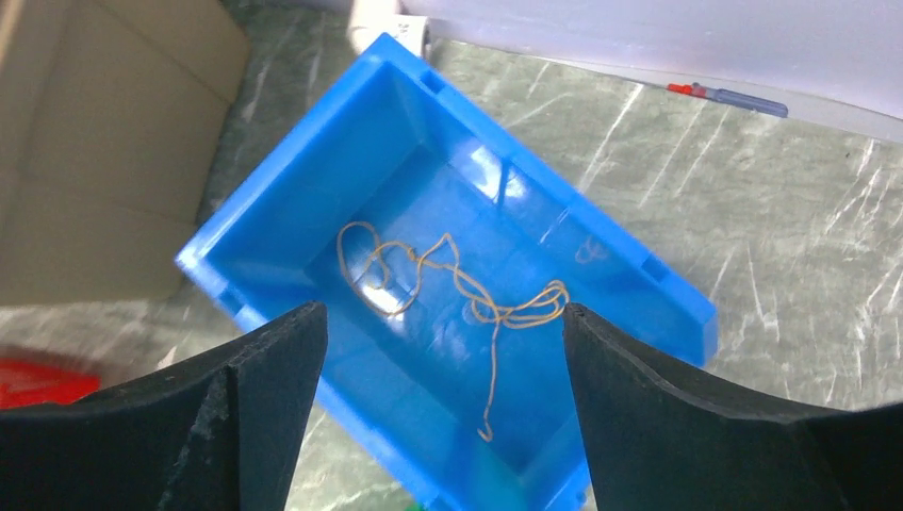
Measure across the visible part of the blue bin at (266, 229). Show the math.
Real span ≈ 15.0 cm
Opposite edges: (340, 424), (558, 176)
Span in the image = √((558 - 340)² + (424 - 176)²) = 330 px
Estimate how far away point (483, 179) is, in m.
0.28
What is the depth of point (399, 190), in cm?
32.7
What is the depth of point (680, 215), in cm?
31.9
